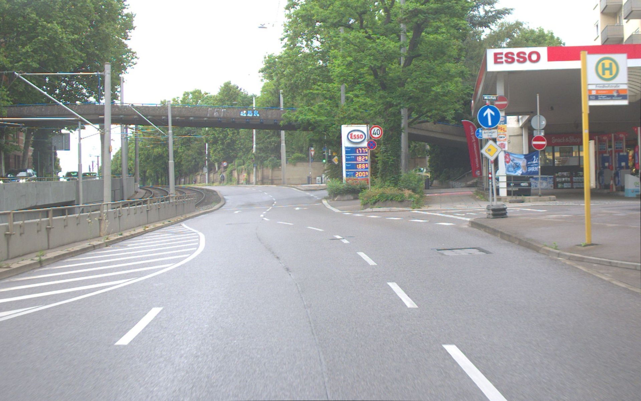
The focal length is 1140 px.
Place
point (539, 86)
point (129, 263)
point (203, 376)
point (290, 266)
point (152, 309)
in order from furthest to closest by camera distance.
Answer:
point (539, 86) > point (129, 263) > point (290, 266) > point (152, 309) > point (203, 376)

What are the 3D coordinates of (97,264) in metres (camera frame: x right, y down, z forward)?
(-3.96, 1.21, 20.55)

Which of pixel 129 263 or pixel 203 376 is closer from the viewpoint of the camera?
pixel 203 376

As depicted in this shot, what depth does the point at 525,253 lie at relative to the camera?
20.6m

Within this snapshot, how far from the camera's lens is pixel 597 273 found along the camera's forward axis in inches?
669

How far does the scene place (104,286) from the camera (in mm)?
16469

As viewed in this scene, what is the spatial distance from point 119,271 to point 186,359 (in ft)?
31.4

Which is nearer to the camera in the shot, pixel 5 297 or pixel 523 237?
pixel 5 297

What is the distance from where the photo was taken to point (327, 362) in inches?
378

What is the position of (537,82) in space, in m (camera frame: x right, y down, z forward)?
(10.40, -5.37, 54.30)

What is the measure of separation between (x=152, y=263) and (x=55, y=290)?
4890mm

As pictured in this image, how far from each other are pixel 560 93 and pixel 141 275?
44.8 metres

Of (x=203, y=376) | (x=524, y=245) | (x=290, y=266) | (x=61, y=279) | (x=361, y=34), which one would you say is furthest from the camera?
(x=361, y=34)

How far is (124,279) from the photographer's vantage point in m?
17.4

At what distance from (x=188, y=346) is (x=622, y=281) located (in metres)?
7.66

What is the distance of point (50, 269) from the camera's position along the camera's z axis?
1967 cm

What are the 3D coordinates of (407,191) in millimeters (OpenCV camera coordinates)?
(3581, -178, 45849)

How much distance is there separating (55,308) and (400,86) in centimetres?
3632

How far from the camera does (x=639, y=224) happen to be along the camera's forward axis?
23.5 meters

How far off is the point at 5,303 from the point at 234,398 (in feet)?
22.3

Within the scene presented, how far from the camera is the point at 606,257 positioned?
18165 millimetres

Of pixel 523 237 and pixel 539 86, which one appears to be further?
pixel 539 86

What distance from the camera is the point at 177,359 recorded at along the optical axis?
31.7 feet
